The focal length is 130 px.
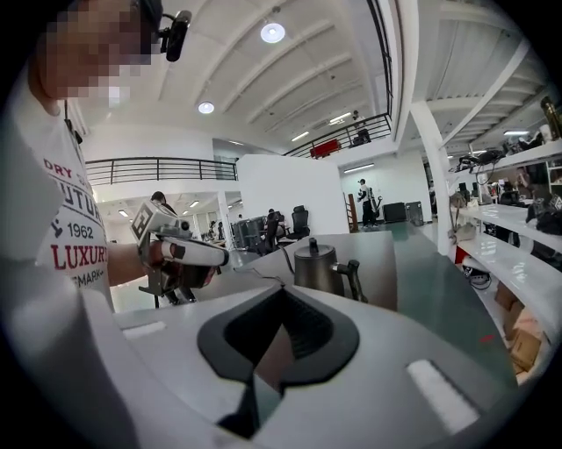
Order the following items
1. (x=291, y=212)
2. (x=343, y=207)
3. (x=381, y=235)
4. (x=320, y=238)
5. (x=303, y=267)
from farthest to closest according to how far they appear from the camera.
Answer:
(x=291, y=212)
(x=343, y=207)
(x=320, y=238)
(x=381, y=235)
(x=303, y=267)

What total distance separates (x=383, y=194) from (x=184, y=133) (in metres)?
7.635

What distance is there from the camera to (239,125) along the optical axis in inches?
212.12

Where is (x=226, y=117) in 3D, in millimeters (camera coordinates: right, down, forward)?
(-2689, -4791, 4876)

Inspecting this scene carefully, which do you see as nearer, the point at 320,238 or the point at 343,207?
the point at 320,238

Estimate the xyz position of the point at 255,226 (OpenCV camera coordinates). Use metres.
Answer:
(-0.842, 0.169, 3.842)

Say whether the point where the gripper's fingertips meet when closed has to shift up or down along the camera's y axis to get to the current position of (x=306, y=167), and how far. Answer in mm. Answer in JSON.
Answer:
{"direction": "up", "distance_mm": 1466}

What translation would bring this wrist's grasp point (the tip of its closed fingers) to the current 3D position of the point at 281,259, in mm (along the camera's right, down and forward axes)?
(-13, 193, 724)

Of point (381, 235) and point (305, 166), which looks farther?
point (305, 166)

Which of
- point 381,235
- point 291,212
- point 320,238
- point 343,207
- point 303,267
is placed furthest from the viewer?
point 291,212

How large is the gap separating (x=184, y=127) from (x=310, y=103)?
5428 millimetres

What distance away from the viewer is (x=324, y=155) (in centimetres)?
447.3

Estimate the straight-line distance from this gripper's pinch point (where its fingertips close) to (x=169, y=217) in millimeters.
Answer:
217

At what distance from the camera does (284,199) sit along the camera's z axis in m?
3.820

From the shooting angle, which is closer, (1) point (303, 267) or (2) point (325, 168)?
(1) point (303, 267)

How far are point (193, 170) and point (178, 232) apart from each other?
5.235 m

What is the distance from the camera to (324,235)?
4.263 feet

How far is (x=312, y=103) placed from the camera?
4802mm

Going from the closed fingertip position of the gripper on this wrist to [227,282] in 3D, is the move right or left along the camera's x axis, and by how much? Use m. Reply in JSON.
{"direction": "left", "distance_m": 0.277}

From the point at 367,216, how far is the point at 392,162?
6.981ft

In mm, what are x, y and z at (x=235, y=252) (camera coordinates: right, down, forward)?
(-1700, 1088, 4392)

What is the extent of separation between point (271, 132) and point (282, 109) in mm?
1785

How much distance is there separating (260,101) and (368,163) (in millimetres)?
5196

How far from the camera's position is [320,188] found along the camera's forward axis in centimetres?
317.4

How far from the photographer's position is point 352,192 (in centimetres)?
472.6

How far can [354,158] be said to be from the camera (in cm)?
367.5

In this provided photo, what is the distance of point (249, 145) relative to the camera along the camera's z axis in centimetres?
589.7
